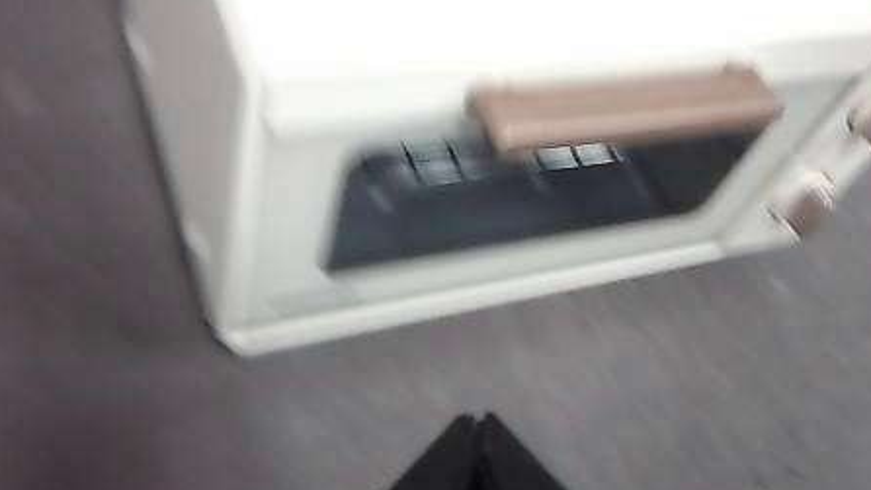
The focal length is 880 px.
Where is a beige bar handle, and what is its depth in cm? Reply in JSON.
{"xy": [620, 112], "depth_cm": 34.3}
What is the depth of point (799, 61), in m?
0.393
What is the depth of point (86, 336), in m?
0.436
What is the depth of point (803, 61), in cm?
39.4
